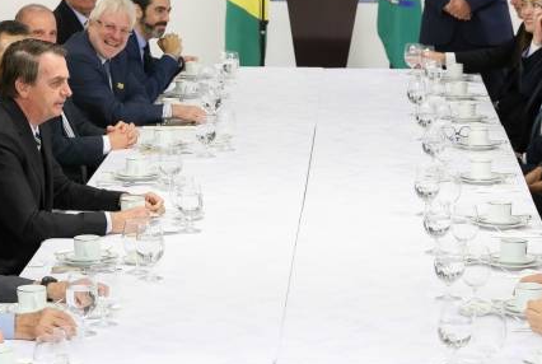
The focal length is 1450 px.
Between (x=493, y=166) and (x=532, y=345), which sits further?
(x=493, y=166)

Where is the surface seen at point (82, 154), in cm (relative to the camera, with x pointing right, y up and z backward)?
(-75, 11, -580)

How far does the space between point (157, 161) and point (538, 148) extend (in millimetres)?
1951

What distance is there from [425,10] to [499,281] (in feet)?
17.6

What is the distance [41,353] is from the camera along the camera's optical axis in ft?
8.90

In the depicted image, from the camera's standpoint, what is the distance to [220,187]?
190 inches

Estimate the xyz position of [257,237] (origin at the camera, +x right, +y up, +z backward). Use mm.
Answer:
(-38, -157, -4126)

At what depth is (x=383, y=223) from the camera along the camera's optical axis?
430 cm

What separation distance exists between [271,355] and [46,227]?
1.56 meters

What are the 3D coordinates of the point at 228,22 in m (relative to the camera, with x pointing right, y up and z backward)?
(-0.30, 1.14, -10.33)

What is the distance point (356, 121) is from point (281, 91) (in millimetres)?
1054

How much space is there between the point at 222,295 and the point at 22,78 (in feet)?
4.93

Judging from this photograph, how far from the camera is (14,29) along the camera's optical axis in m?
5.48

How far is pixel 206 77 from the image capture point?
7.63 meters

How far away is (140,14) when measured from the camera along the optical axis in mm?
7698

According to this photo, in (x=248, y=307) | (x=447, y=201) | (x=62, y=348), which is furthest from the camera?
(x=447, y=201)

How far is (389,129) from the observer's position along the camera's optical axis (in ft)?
19.7

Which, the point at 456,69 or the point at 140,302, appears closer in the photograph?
the point at 140,302

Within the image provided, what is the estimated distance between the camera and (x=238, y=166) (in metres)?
5.22

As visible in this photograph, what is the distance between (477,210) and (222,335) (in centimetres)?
144

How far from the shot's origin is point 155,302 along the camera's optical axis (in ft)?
11.4

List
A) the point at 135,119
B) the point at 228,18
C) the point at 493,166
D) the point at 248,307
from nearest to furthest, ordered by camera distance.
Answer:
the point at 248,307, the point at 493,166, the point at 135,119, the point at 228,18
